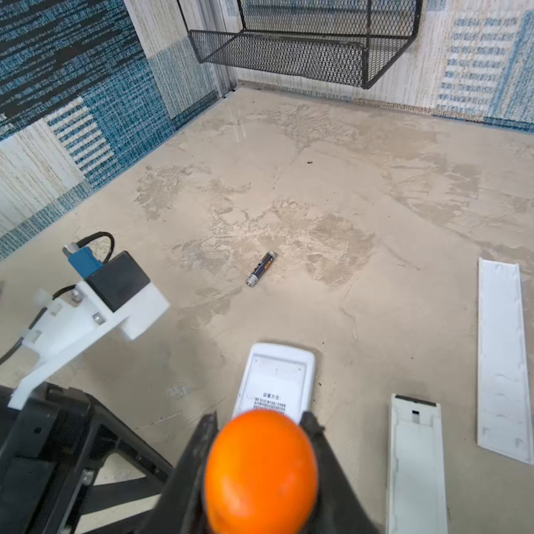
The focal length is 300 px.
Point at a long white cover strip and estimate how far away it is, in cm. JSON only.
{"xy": [505, 436], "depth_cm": 19.5}
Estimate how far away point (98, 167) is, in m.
0.569
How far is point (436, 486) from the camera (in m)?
0.172
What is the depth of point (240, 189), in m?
0.418
